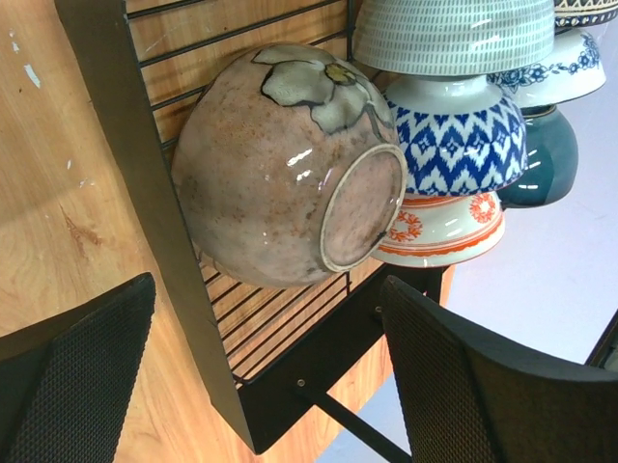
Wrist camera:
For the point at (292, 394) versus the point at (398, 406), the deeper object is the point at (398, 406).
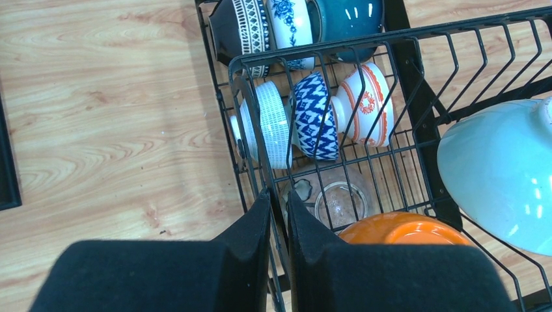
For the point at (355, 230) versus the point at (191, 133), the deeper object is the point at (191, 133).
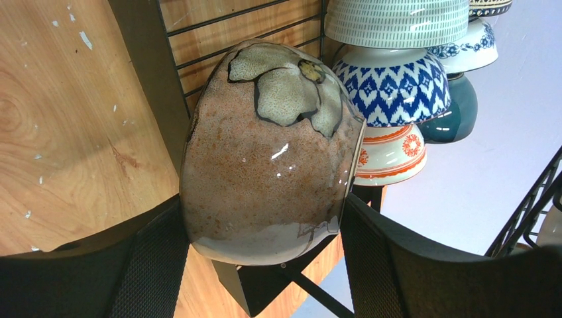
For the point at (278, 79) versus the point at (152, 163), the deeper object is the point at (152, 163).
